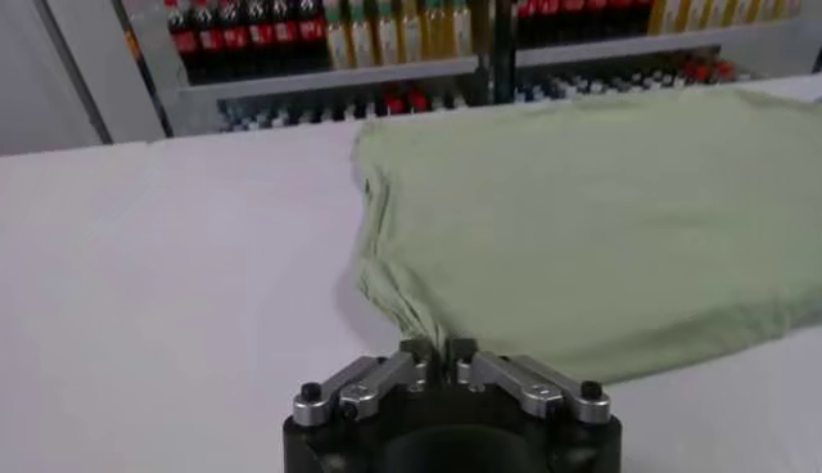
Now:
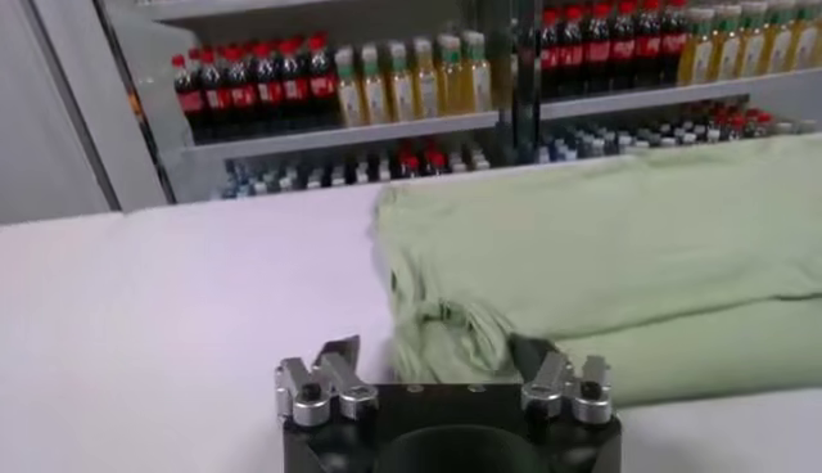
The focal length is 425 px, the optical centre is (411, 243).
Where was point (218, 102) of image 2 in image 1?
[211, 43]
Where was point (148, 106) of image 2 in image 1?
[144, 44]
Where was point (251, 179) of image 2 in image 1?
[244, 119]
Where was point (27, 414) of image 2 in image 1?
[117, 269]
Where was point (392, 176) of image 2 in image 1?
[377, 117]
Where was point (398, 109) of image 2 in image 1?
[384, 54]
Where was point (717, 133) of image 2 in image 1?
[682, 82]
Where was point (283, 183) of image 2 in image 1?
[275, 123]
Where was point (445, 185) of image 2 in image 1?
[414, 122]
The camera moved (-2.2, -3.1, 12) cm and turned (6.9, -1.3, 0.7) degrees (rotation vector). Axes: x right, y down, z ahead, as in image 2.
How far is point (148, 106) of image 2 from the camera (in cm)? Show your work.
Match in image 1: (144, 44)
Lens distortion: small
With the camera's turn undone = (144, 44) rotated by (-6.9, 1.3, -0.7) degrees = (167, 108)
Parallax in x = 167 - 148 = 19 px
Pixels from centre = 167 - 411 = -244 px
Depth = (focal length * move right - pixels from centre * move ahead) / parallax = (425 * (-2.2) - (-244) * 12) / 19 = (-935 - (-2928)) / 19 = 1993 / 19 = 104.9 cm
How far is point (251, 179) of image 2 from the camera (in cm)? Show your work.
Match in image 1: (244, 119)
Lens distortion: small
With the camera's turn undone = (244, 119) rotated by (-6.9, 1.3, -0.7) degrees = (258, 176)
Parallax in x = 258 - 251 = 7 px, too small to triangulate
Estimated depth ~ 133.0 cm
